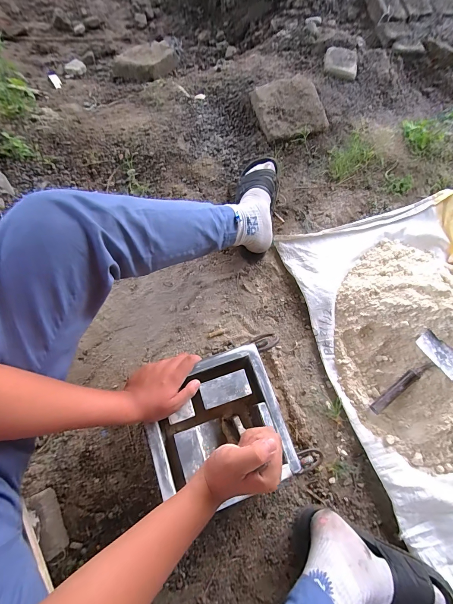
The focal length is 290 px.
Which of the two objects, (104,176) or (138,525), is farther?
(104,176)

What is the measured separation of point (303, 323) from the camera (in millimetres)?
723

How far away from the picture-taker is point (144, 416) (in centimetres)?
47.6

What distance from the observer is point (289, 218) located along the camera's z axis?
2.702ft

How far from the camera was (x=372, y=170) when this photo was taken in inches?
34.22

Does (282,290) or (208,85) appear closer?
(282,290)

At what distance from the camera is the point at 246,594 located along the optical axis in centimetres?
54.8

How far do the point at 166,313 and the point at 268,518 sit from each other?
0.50 m

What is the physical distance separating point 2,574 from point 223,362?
0.40 meters

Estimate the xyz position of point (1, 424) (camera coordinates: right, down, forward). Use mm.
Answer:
(-256, 140, 327)

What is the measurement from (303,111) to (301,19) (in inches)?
25.63

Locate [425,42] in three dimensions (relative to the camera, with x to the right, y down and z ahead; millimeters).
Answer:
(735, -959, 1057)

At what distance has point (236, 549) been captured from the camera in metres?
0.57

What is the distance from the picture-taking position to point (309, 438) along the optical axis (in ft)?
2.09

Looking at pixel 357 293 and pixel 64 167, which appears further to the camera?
pixel 64 167

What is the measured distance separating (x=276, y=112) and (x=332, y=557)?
1.08 metres

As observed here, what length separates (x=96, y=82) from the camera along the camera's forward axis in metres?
1.17

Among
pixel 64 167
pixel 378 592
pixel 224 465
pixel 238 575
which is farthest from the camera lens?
pixel 64 167

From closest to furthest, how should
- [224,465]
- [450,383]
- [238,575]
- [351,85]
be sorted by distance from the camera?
[224,465] < [238,575] < [450,383] < [351,85]

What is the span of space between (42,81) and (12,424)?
1422 mm

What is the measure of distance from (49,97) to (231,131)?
741mm

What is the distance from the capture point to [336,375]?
683mm

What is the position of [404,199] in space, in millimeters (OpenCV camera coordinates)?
(529, -304, 854)
